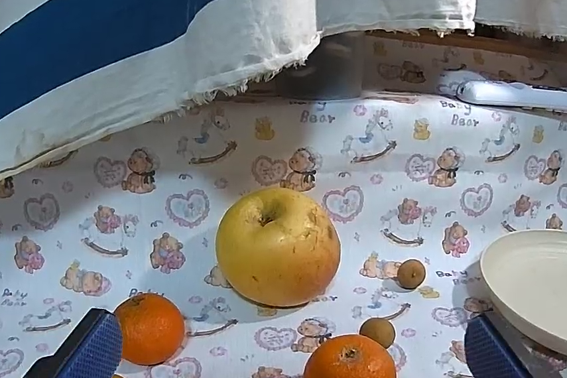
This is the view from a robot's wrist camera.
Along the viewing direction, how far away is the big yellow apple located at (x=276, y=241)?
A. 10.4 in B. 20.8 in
A.
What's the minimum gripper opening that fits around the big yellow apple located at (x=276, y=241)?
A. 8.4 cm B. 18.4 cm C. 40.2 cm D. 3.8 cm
A.
